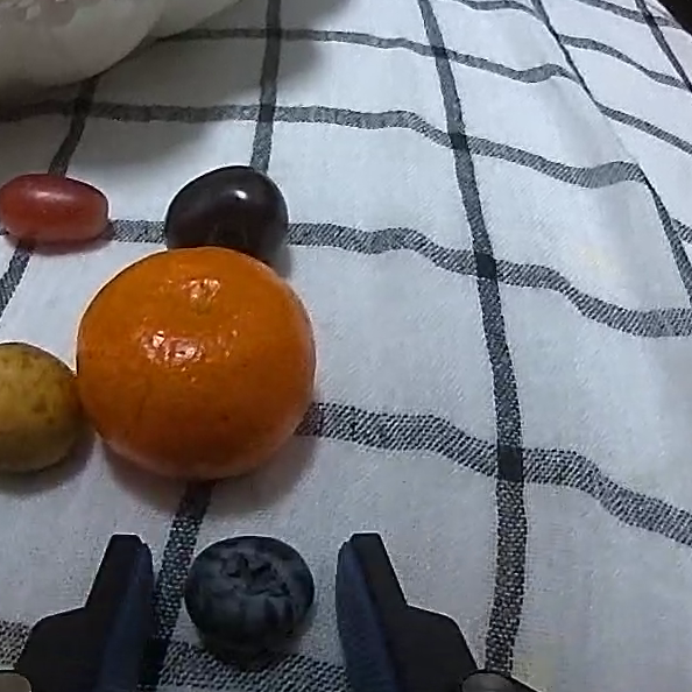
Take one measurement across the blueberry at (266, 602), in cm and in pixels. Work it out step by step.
Real size: about 2.1 cm
Opposite edges: (184, 602), (313, 602)
Apparent size = 313 - 184 = 129 px
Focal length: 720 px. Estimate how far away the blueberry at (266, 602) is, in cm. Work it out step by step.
Depth = focal length * real size / apparent size = 720 * 2.1 / 129 = 11.7 cm
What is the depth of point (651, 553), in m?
0.122
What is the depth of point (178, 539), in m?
0.131
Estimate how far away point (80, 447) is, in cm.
14.2
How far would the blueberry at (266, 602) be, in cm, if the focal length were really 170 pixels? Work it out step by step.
Depth = focal length * real size / apparent size = 170 * 2.1 / 129 = 2.8 cm
